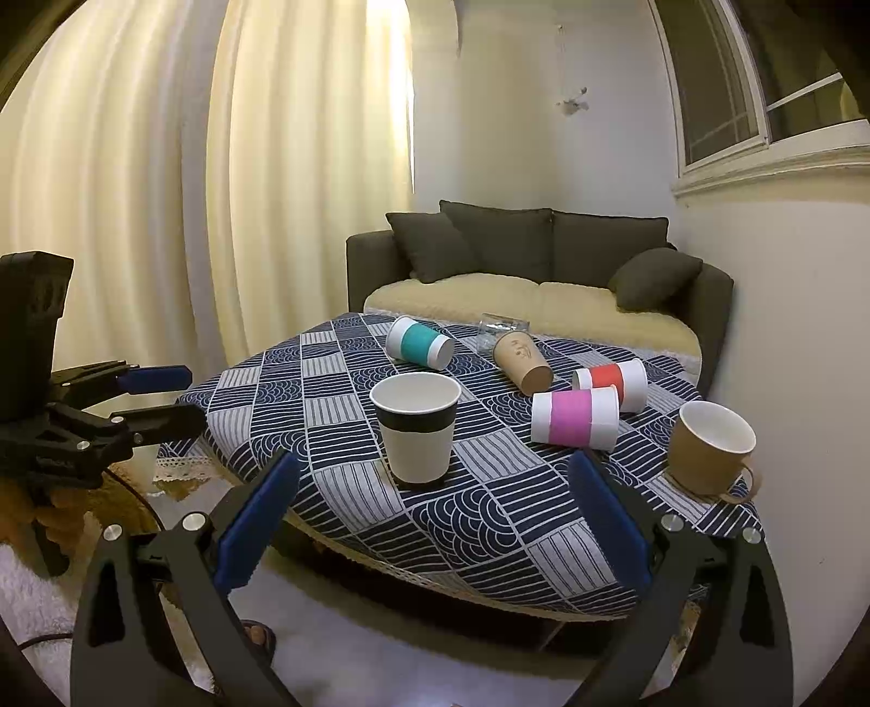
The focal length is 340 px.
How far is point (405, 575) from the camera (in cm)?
30.1
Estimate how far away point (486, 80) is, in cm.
125.5
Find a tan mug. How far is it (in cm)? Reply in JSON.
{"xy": [696, 450], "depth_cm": 23.2}
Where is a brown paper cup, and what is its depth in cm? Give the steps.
Location: (517, 357)
Opposite edges: (507, 374), (541, 353)
Apparent span = sqrt((541 - 507)^2 + (374 - 353)^2) = 40 px
Real span ≈ 5.6 cm
Distance from the camera = focal length * real span / apparent span = 340 * 5.6 / 40 = 47.6 cm
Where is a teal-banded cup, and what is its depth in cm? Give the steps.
Location: (412, 342)
Opposite edges: (389, 331), (450, 362)
Apparent span = sqrt((450 - 389)^2 + (362 - 331)^2) = 68 px
Real span ≈ 10.8 cm
Distance from the camera = focal length * real span / apparent span = 340 * 10.8 / 68 = 54.0 cm
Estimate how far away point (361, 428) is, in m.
0.382
